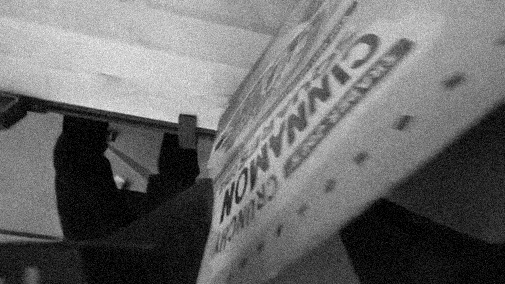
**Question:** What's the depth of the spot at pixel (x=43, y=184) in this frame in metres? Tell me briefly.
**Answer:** I'd estimate 1.691 m.

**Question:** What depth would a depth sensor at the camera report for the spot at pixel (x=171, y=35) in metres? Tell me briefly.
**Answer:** 0.308 m or so.

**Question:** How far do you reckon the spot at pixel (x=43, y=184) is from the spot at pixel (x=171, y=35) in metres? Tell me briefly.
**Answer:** Roughly 1.927 m in a straight line.

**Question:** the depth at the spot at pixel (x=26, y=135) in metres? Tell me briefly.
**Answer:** About 1.438 m.

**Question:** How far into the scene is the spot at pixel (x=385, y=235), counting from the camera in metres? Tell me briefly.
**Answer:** The spot at pixel (x=385, y=235) sits about 0.070 m away.

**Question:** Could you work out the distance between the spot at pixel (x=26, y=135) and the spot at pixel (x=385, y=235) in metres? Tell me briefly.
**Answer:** It's about 1.892 m.

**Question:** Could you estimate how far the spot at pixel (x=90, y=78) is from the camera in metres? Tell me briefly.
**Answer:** The spot at pixel (x=90, y=78) sits about 0.345 m away.

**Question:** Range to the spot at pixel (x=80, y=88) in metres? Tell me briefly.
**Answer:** Its depth is about 0.354 m.

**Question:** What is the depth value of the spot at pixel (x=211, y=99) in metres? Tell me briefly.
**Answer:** It's about 0.360 m away.

